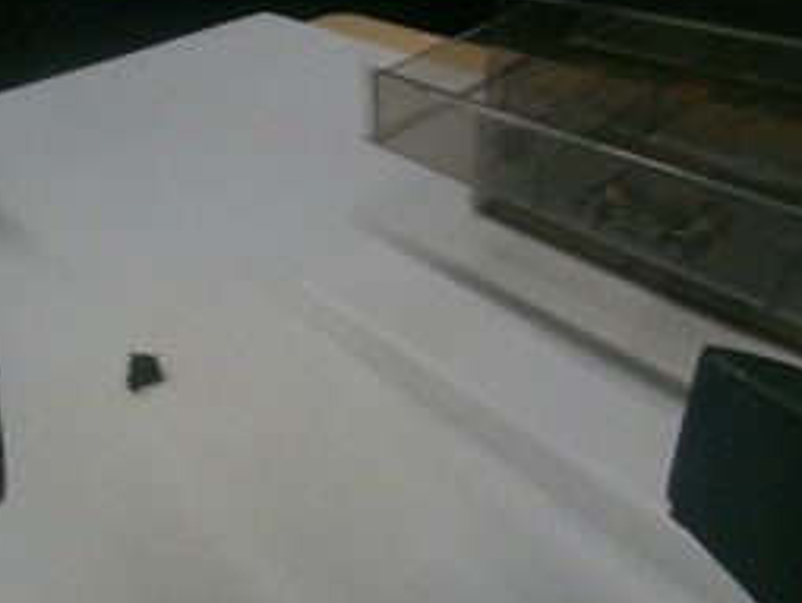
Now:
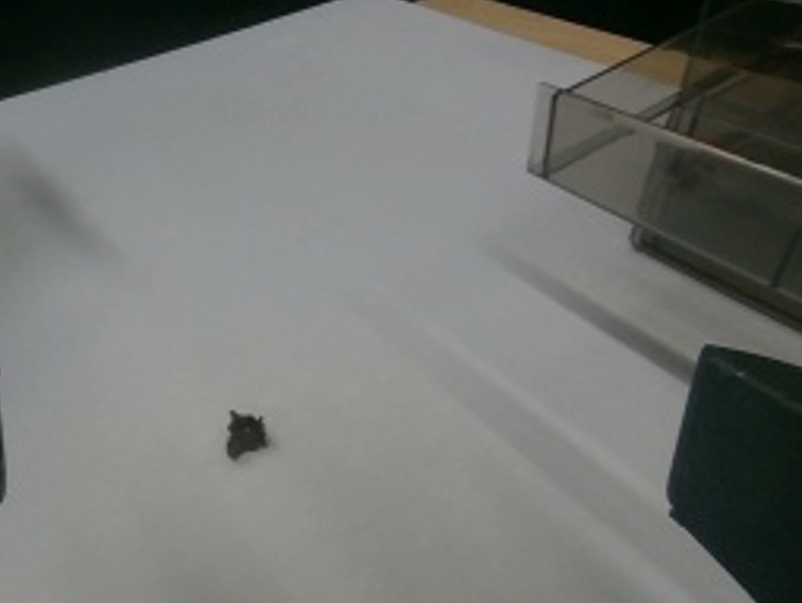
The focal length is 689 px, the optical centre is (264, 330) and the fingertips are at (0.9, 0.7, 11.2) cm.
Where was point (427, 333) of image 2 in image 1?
[304, 288]
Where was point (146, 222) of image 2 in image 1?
[58, 211]
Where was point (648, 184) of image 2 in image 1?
[479, 155]
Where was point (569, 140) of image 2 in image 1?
[397, 114]
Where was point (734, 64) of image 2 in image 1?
[529, 54]
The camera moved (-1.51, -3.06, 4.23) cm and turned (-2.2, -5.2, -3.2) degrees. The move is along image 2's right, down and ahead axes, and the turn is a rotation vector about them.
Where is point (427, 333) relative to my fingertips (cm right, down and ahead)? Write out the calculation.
Same point in image 1: (304, 288)
Lens distortion: small
Corrected for the turn = (304, 288) rotated by (2.2, 5.2, 3.2) degrees = (371, 265)
Disparity in y = 265 - 333 = -68 px
Pixels from centre = 265 - 330 = -65 px
Depth = (focal length · move down - pixels from centre · move ahead) / disparity = (689 · (-3.06) - (-65) · 4.23) / (-68) = (-2108.34 - (-274.95)) / (-68) = -1833.39 / (-68) = 27.0 cm
Right of the camera = (x - centre x) · depth / focal length = (427 - 264) · 27.0 / 689 = 6.4 cm
Down from the camera = (y - centre y) · depth / focal length = (333 - 330) · 27.0 / 689 = 0.1 cm
From the fingertips = (right, down, depth) - fingertips = (6.4, 0.1, 27.0) - (0.9, 0.7, 11.2) = (5.5, -0.6, 15.8) cm
Between the fingers? no
